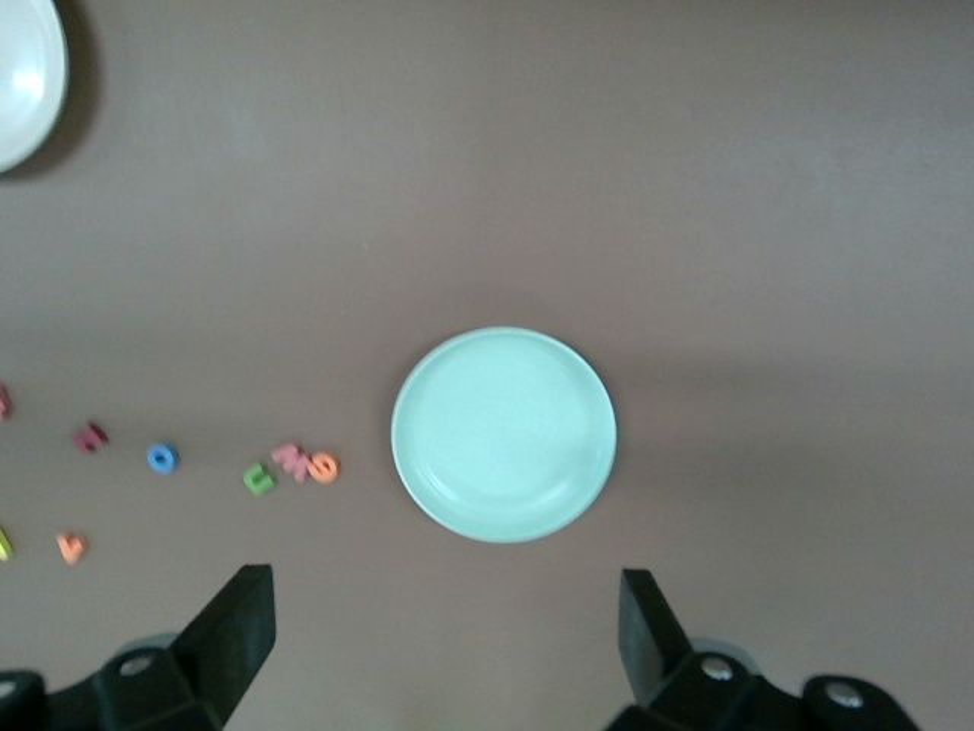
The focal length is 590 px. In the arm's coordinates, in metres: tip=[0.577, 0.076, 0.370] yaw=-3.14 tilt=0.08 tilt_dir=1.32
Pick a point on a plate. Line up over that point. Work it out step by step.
Plate: at (502, 418)
Going straight down, the gripper lands at: (482, 355)
Error right in the image ≈ 0.018 m
Error up in the image ≈ -0.059 m
Image right, in the arm's axes = (cos(yaw), sin(yaw)) = (cos(-3.14), sin(-3.14)) = (-1.000, -0.002)
Image up, in the arm's axes = (-sin(yaw), cos(yaw)) = (0.002, -1.000)
Move = error right · image right + error up · image up = 0.018 · (-1.000, -0.002) + (-0.059) · (0.002, -1.000) = (-0.018, 0.059) m
Target = tip + move = (0.577, 0.076) + (-0.018, 0.059) = (0.559, 0.135) m
Length of the move = √((-0.018)² + 0.059²) = 0.062 m
Lined up before the move (within 0.02 m)? 0.062 ≥ 0.02, so no
